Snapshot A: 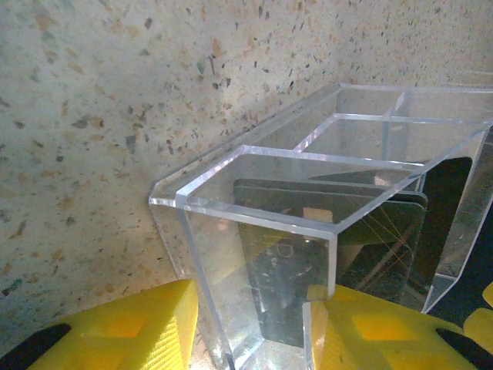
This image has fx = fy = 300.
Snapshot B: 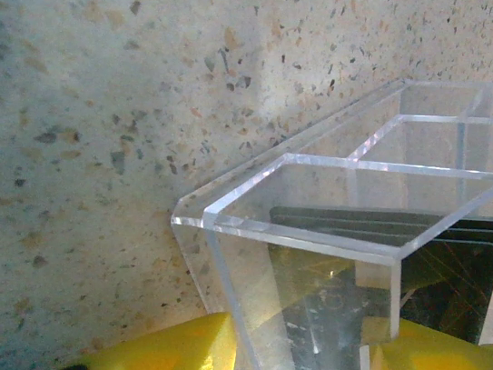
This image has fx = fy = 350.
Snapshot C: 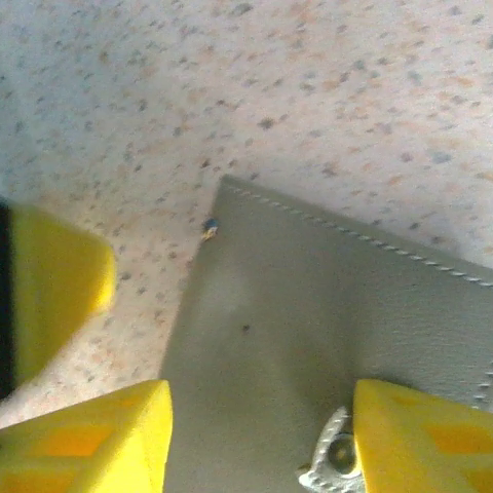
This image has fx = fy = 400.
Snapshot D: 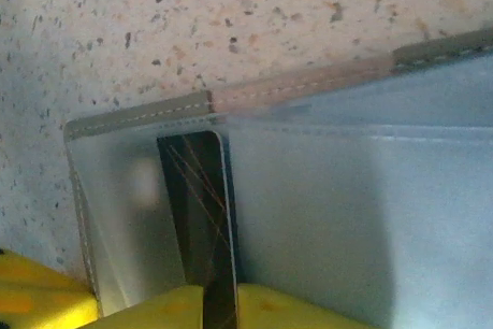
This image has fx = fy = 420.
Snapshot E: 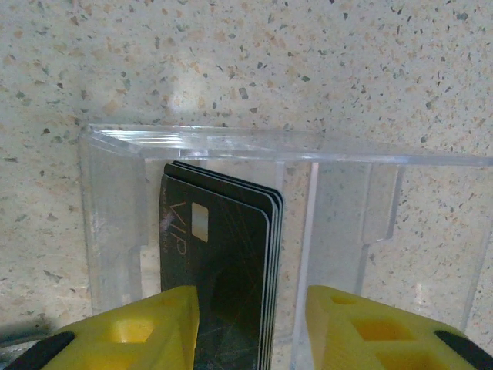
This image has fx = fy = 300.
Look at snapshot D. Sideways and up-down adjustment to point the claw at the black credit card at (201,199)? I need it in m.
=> 0.004 m to the left and 0.017 m up
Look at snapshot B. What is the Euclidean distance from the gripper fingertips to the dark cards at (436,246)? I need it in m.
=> ~0.042 m
